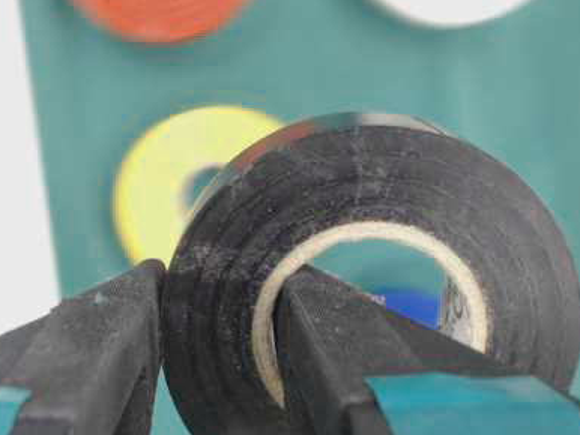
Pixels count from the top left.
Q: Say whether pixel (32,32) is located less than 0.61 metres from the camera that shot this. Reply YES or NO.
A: YES
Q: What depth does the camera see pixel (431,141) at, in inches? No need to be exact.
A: approximately 5 inches
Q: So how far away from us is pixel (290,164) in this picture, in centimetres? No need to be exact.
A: approximately 14 centimetres
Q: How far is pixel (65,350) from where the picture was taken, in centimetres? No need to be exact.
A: approximately 11 centimetres
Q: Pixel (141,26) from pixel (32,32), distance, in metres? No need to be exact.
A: approximately 0.05 metres
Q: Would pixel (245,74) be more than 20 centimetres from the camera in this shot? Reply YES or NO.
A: YES
